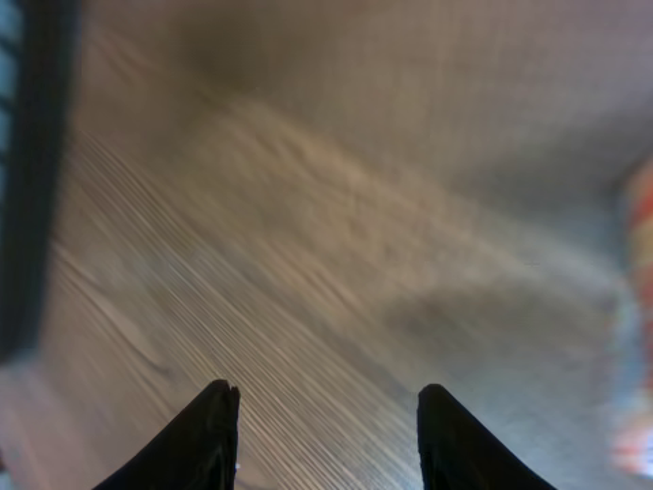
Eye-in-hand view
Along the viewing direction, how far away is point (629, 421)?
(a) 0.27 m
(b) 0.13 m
(b) 0.13 m
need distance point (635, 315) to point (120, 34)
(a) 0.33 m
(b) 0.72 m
(a) 0.33 m
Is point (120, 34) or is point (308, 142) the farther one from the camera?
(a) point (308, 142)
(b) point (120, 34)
(b) point (120, 34)
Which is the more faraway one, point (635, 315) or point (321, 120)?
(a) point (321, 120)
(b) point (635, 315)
(a) point (321, 120)
